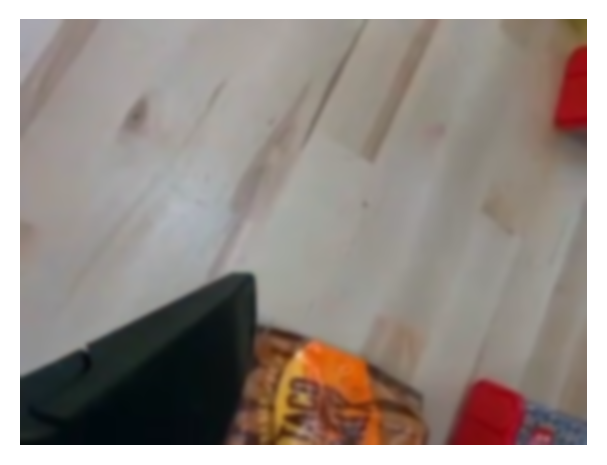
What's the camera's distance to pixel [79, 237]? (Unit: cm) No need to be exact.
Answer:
30
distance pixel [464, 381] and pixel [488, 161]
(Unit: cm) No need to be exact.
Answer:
15
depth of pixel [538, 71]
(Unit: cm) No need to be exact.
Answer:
41
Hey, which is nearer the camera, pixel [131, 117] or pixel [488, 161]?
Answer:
pixel [131, 117]
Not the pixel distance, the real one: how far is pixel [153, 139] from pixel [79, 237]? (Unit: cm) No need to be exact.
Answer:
6
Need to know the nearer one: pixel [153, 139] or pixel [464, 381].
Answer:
pixel [153, 139]
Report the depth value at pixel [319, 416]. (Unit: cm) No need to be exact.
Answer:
34
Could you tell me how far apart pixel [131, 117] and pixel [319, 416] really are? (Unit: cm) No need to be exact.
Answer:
18
